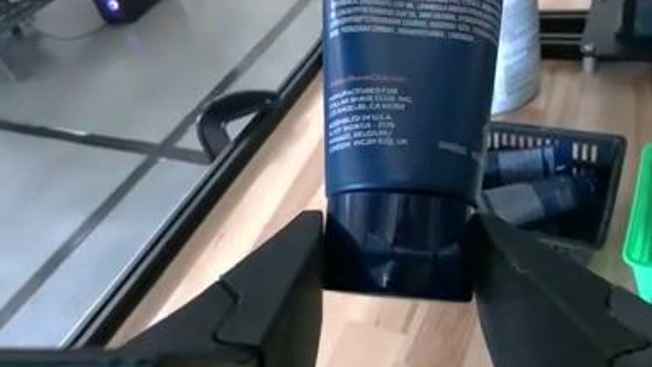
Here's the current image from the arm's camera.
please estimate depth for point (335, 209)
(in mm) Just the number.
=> 102
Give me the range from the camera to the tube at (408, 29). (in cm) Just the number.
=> 10.1
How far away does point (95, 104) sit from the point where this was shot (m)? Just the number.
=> 2.909
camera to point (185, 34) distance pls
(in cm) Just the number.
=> 330.2
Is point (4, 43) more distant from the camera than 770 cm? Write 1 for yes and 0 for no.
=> 0
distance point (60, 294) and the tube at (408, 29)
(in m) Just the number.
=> 2.028
